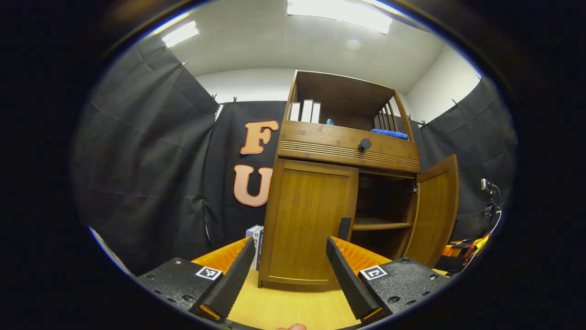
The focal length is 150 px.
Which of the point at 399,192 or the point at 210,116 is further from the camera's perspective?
the point at 210,116

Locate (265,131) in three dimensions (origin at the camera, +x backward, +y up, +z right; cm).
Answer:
(-103.6, 29.0, -18.7)

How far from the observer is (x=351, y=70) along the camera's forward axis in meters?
1.72

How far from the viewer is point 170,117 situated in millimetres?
626

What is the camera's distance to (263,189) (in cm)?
97.2

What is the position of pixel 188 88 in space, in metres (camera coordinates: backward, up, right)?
(-0.719, 0.638, -0.740)

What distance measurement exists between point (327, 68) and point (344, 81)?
5.702ft

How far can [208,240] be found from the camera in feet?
2.71

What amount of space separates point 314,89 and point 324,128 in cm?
44.9

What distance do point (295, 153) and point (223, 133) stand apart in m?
0.86

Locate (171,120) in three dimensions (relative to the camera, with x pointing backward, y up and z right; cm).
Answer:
(-63.4, 32.0, -73.7)

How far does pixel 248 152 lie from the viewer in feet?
3.35

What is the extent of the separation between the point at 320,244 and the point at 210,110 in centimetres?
129.2

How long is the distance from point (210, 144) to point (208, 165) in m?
0.19

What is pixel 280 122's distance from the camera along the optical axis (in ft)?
3.43

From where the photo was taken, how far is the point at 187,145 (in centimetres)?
79.0

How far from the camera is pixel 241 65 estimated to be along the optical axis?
1835mm

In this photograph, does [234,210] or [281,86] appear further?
[281,86]

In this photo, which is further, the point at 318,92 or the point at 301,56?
the point at 301,56

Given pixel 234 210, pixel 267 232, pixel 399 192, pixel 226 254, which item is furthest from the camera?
pixel 234 210

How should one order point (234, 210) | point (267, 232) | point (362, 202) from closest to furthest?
point (267, 232)
point (362, 202)
point (234, 210)

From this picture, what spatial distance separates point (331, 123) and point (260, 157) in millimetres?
547

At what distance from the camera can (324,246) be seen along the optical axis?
38.0 centimetres
